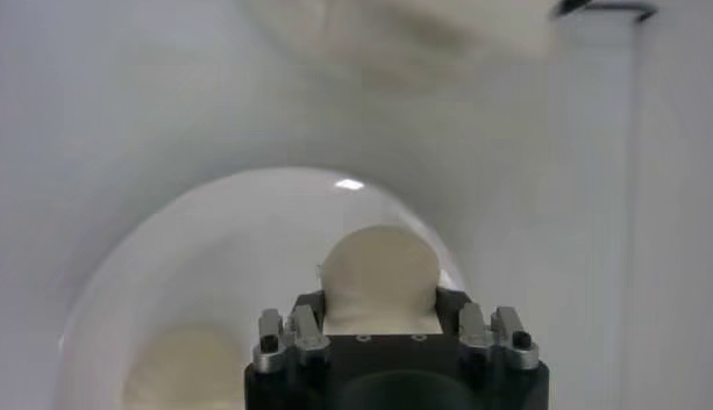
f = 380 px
Under 20 inches from the camera, the spot at pixel (408, 181)? Return a boolean.
Answer:
true
How far is the spot at pixel (193, 182) from where the picture was taken in inches? A rough figure will do.
Answer:
12 inches
I'm wondering how far the spot at pixel (268, 93) is from the spot at pixel (668, 295). (Unit: inches) A rough figure will do.
Answer:
18 inches
How far does the spot at pixel (193, 182) sit from the spot at pixel (408, 181) in inches? A rough figure will do.
Answer:
7 inches
